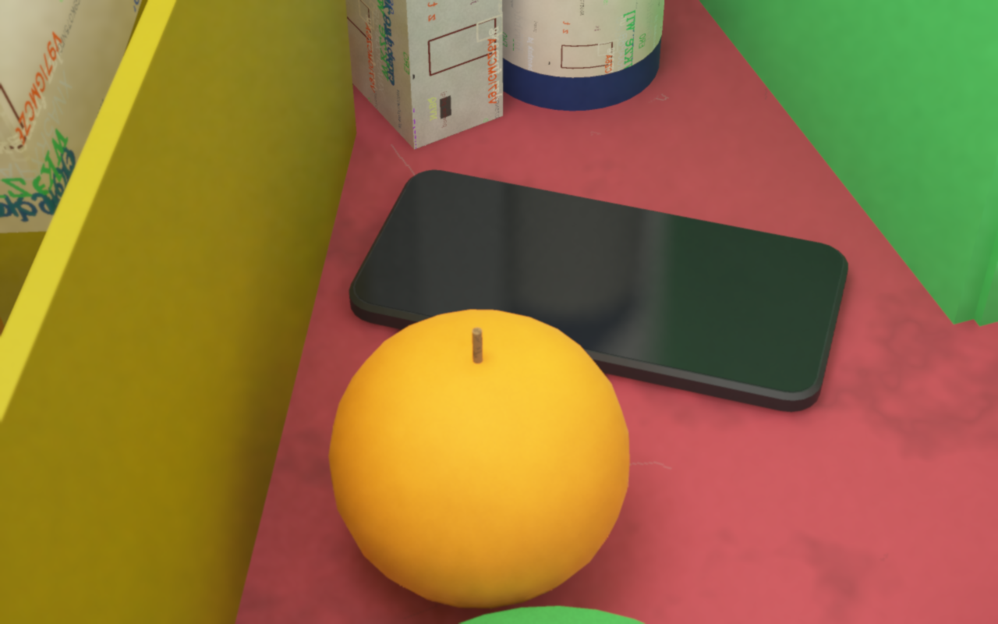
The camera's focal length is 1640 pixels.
distance from the spot at pixel [932, 125] to the phone near [614, 285] is roughly 10.9 centimeters
Looking at the spot at pixel [11, 174] and the spot at pixel [416, 104], what sits nearer the lens is the spot at pixel [11, 174].
The spot at pixel [932, 125] appears at a camera distance of 49.9 centimeters.
